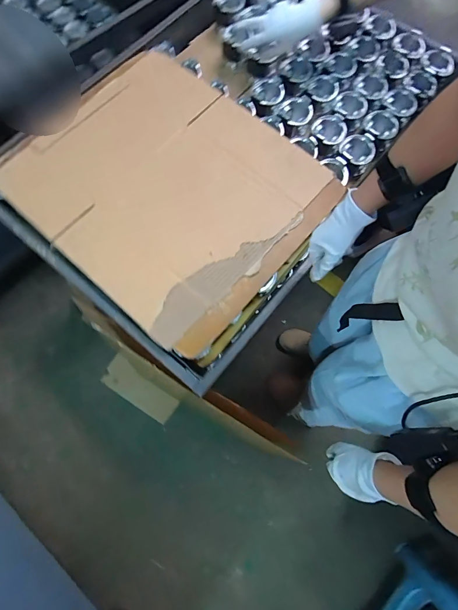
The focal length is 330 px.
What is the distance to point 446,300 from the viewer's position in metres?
0.276

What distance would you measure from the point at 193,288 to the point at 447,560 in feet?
3.710

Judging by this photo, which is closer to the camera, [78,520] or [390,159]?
[390,159]

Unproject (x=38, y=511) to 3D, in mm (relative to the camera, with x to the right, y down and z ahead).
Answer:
(-658, 712, 1137)

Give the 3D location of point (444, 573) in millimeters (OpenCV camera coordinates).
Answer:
(638, 794, 976)

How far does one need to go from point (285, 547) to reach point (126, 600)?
53.4cm

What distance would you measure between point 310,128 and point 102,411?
124.2cm

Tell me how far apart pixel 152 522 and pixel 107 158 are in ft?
3.879

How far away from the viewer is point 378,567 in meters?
1.055

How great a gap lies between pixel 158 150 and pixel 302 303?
32.70 inches

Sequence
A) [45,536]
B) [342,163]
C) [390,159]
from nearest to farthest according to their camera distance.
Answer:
[390,159] < [342,163] < [45,536]

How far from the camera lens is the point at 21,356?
50.62 inches

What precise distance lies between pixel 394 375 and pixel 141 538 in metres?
1.120

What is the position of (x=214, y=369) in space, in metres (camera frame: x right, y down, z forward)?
(-0.029, 0.126, 0.640)

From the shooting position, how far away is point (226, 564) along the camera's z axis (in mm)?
1114

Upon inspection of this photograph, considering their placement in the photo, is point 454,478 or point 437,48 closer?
point 454,478

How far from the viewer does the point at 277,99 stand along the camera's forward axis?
845mm

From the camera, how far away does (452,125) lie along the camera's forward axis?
1.344 feet

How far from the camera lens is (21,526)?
3.675 ft

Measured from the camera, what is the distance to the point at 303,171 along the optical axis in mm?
792

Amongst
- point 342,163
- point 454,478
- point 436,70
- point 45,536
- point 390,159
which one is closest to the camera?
point 454,478

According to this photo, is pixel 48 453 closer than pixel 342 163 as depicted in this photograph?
No

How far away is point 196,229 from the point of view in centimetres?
87.7
